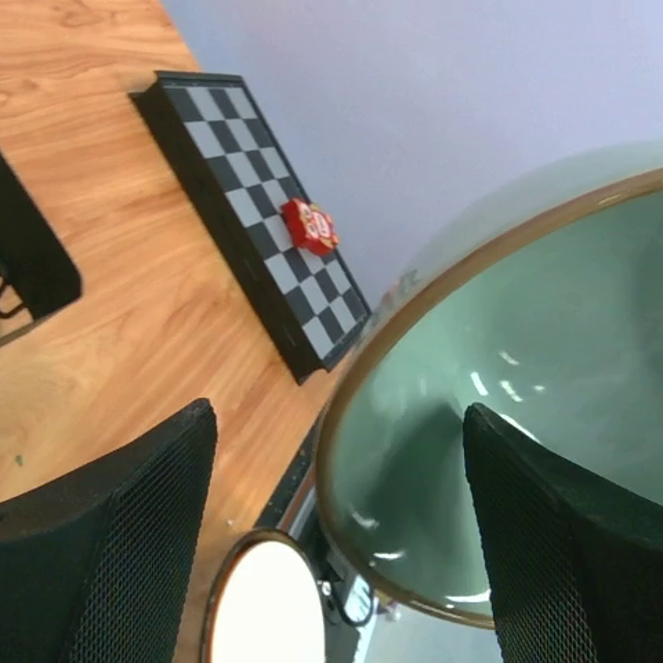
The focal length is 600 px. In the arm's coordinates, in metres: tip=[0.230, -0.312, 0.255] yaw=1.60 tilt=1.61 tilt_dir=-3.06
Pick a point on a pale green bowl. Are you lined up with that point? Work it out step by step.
Pale green bowl: at (660, 297)
Spot straight below the gripper: (337, 411)
Offset right in the picture ≈ 0.005 m
Offset up in the picture ≈ -0.003 m
Picture right, in the arm's axes = (cos(yaw), sin(yaw)) = (cos(1.60), sin(1.60)) = (-0.029, 1.000)
Picture up, in the arm's axes = (-sin(yaw), cos(yaw)) = (-1.000, -0.029)
Move = offset right * picture right + offset up * picture up = 0.005 * (-0.029, 1.000) + (-0.003) * (-1.000, -0.029) = (0.003, 0.005) m
Goal = tip + move = (0.230, -0.312) + (0.003, 0.005) = (0.233, -0.307) m
Length of the move = sqrt(0.003^2 + 0.005^2) = 0.006 m
Lined up (within 0.02 m)? 0.006 < 0.02, so yes
